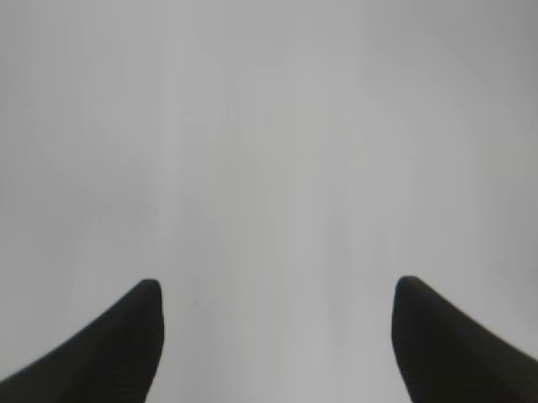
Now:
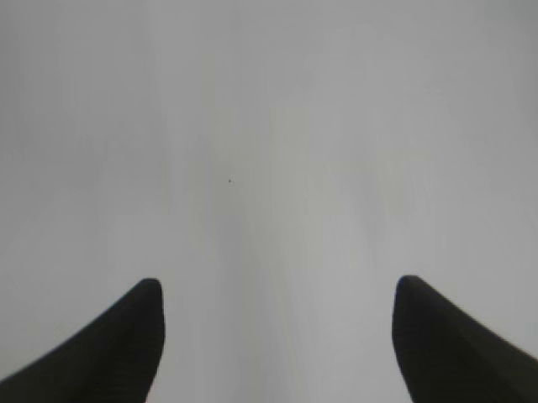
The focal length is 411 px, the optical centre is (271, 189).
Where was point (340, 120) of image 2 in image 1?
[271, 276]
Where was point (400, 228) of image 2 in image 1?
[318, 389]
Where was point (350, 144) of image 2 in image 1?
[278, 299]
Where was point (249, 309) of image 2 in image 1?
out of view
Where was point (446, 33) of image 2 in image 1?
[362, 215]
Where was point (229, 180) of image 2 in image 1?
hidden
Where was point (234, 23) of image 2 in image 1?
[190, 181]
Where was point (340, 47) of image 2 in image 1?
[277, 213]
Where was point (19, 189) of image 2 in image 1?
out of view
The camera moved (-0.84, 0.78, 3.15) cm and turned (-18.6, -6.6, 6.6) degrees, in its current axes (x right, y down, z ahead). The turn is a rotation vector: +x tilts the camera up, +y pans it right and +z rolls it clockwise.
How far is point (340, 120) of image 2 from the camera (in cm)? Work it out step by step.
Match in image 1: (271, 276)
Lens distortion: small
Corrected for the turn = (271, 276) rotated by (18.6, 6.6, -6.6) degrees = (321, 138)
Parallax in x = 321 − 340 = -19 px
Pixels from centre = 321 − 271 = 50 px
Depth = (focal length × move right − pixels from centre × move ahead) ÷ parallax = (411 × (-0.84) − 50 × 3.15) ÷ (-19) = (-345.24 − 157.5) ÷ (-19) = -502.74 ÷ (-19) = 26.5 cm
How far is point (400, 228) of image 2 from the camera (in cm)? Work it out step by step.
Match in image 1: (318, 389)
Lens distortion: small
Corrected for the turn = (318, 389) rotated by (18.6, 6.6, -6.6) degrees = (374, 236)
Parallax in x = 374 − 400 = -26 px
Pixels from centre = 374 − 271 = 103 px
Depth = (focal length × move right − pixels from centre × move ahead) ÷ parallax = (411 × (-0.84) − 103 × 3.15) ÷ (-26) = (-345.24 − 324.45) ÷ (-26) = -669.69 ÷ (-26) = 25.8 cm
